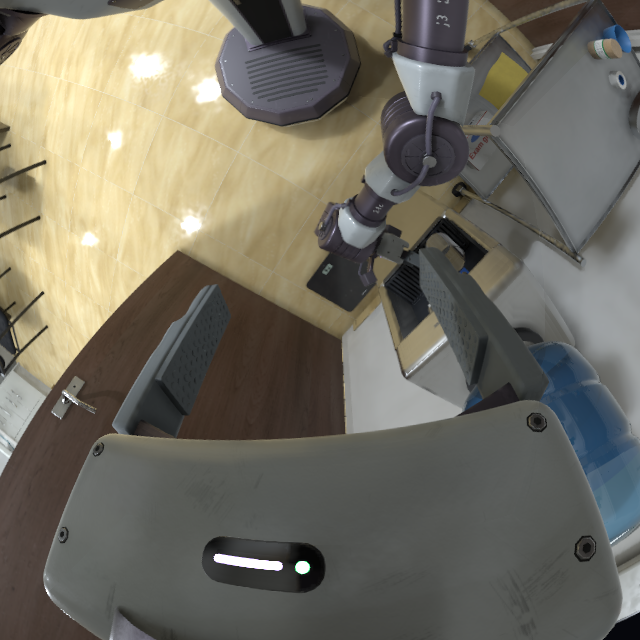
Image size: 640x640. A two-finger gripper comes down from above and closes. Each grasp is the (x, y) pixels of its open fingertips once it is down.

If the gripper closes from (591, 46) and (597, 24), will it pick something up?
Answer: No

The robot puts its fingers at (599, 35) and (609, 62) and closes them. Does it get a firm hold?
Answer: Yes

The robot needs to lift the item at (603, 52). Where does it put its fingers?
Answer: [[600, 35], [611, 62]]

